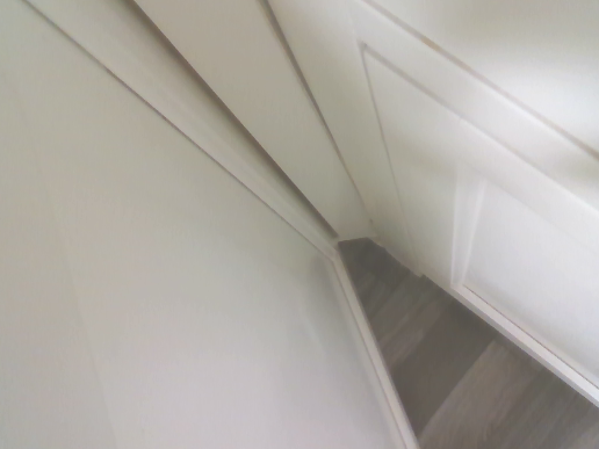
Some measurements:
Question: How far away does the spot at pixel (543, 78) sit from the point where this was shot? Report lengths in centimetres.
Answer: The depth is 18.7cm.

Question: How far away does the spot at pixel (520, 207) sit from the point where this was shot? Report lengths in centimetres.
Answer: The depth is 30.7cm.

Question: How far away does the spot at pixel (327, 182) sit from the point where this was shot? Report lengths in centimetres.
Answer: The depth is 60.3cm.

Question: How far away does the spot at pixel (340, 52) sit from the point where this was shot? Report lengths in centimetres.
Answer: The depth is 29.4cm.

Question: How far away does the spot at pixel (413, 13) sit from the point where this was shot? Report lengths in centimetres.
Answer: The depth is 20.7cm.

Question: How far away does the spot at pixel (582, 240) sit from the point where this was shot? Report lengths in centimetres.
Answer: The depth is 28.9cm.

